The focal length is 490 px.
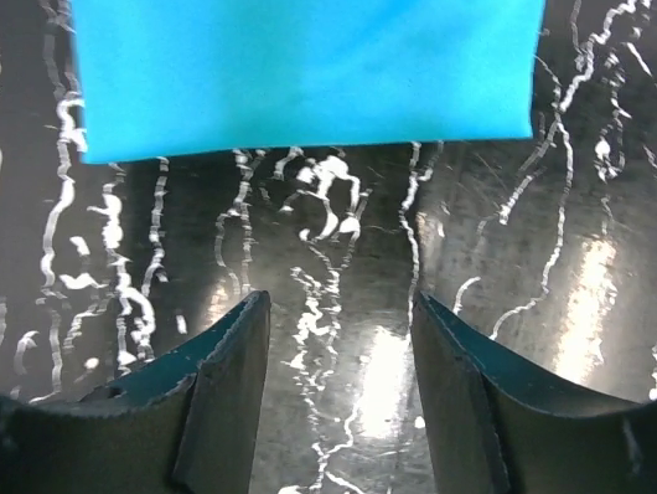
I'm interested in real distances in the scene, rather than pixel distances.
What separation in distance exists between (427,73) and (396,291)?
10.9 centimetres

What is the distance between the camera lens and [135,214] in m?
0.260

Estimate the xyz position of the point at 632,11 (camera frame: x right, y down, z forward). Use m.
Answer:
(0.143, -0.111, 0.220)

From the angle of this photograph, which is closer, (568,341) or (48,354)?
(568,341)

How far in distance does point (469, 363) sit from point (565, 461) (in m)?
0.038

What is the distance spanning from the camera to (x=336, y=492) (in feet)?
0.927

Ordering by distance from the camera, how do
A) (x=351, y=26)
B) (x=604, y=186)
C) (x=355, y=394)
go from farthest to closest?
(x=355, y=394) → (x=604, y=186) → (x=351, y=26)

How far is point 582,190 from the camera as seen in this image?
238 millimetres

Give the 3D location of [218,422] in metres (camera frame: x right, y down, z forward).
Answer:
(-0.020, 0.032, 0.090)

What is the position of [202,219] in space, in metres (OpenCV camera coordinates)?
(-0.066, -0.015, 0.257)

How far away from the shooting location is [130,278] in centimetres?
26.7

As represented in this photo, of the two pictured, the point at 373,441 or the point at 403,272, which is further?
the point at 373,441

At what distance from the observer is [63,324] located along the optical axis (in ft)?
0.904

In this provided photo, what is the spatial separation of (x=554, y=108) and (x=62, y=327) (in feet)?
0.940

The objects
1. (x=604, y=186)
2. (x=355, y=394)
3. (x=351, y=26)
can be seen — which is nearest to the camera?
(x=351, y=26)

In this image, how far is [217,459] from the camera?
0.292ft

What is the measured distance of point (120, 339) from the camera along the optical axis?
27.5 cm

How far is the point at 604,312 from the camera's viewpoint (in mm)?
249

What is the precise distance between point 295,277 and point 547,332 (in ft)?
0.448

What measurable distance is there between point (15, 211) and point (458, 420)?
0.266 m

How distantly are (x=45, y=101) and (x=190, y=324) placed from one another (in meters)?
0.138

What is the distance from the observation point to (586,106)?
0.754ft
